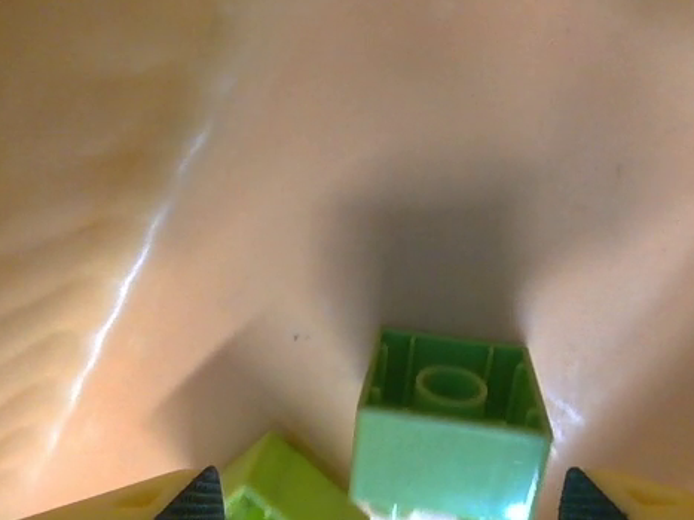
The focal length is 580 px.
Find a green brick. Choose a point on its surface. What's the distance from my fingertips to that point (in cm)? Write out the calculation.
Where the fingertips would meet: pixel (391, 498), depth ≈ 9.3 cm
Green brick: pixel (455, 433), depth ≈ 9.2 cm
Forward = object depth − fingertip depth = 9.2 − 9.3 = -0.1 cm
Right of the fingertips ≈ 1.0 cm
Down from the fingertips ≈ -1.1 cm
Total distance = √(forward² + right² + down²) = √((-0.1)² + 1.0² + (-1.1)²) = 1.5 cm
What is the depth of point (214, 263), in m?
0.121
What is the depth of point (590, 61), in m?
0.100
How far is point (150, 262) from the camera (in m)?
0.122
